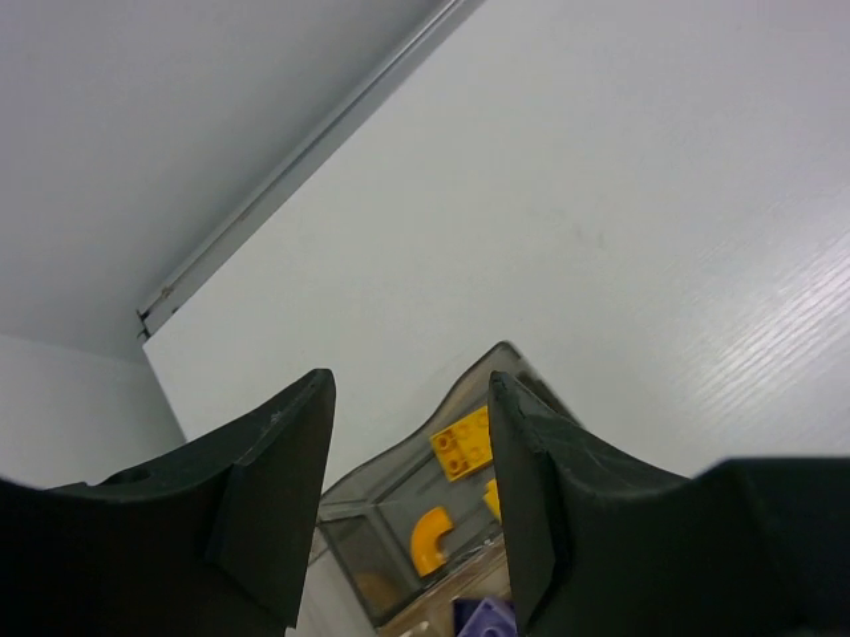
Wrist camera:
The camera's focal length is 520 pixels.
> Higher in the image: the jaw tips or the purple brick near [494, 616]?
The jaw tips.
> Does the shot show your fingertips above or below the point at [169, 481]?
Above.
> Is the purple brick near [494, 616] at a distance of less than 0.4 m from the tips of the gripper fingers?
Yes.
